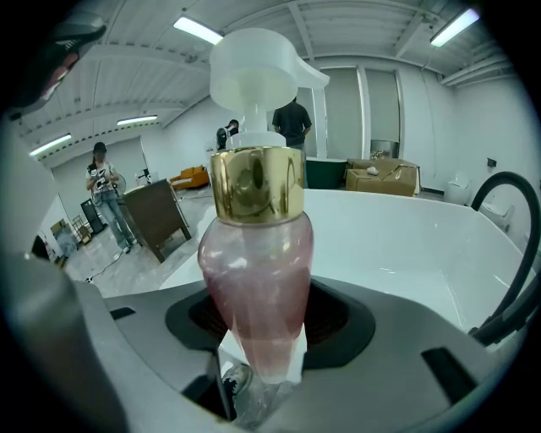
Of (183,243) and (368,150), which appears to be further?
(368,150)

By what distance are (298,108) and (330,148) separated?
4.102ft

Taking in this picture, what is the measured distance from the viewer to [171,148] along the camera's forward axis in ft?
12.693

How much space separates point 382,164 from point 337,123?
144.3 cm

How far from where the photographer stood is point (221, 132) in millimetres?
2038

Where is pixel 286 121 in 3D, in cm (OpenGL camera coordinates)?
(22.9, 127.3, -152.0)

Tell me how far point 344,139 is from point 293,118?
4.477 ft

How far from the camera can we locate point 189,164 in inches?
153.09

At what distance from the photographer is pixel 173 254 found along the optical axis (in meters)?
1.111

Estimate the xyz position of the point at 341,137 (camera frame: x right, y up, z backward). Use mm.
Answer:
(1433, 1551, -2161)

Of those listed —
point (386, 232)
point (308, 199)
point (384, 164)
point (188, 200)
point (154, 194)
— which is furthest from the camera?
point (188, 200)

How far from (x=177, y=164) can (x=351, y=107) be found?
5.674 metres

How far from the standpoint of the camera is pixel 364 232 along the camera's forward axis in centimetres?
42.0

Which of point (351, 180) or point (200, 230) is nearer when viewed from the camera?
point (200, 230)

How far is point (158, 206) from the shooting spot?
0.973 metres

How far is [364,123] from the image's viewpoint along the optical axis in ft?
5.925

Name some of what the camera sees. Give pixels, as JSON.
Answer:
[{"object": "pink see-through bottle", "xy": [259, 278]}]

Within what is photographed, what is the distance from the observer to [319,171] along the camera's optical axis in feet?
6.684
